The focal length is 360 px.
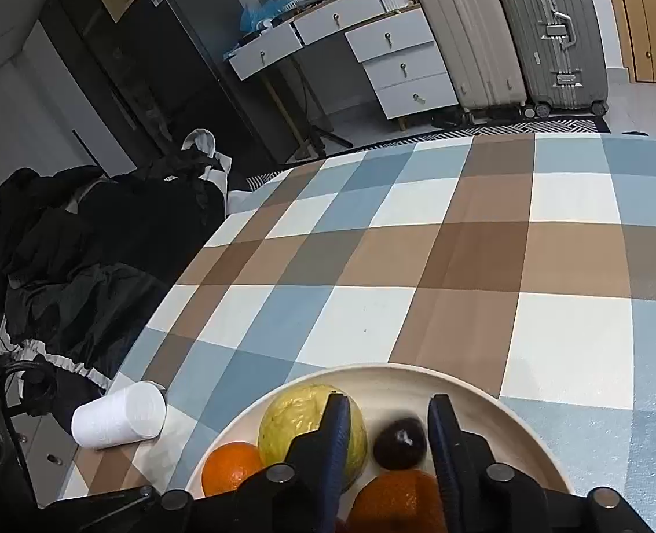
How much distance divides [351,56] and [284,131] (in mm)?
668

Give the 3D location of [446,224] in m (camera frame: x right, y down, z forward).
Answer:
(0.098, -0.037, 0.287)

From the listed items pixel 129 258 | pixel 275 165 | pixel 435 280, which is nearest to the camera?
pixel 435 280

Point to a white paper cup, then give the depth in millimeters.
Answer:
[120,416], 250 millimeters

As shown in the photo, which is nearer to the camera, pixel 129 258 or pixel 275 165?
pixel 129 258

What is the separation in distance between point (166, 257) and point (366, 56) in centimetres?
144.8

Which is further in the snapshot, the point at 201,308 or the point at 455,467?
the point at 201,308

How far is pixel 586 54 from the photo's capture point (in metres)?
1.032

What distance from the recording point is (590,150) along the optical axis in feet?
0.882

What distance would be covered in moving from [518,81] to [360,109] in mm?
1143

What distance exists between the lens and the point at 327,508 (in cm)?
6.5

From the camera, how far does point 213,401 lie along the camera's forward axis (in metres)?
0.274

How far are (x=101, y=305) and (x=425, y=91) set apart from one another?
165.9 cm

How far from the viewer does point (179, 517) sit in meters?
0.056

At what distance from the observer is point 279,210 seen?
0.477 meters

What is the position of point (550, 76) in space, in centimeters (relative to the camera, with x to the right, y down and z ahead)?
(92.5, -90.5, 119.7)

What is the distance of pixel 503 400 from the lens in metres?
0.158

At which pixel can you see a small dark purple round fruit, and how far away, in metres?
(400,444), 0.143 metres

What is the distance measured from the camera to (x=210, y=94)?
1995 mm
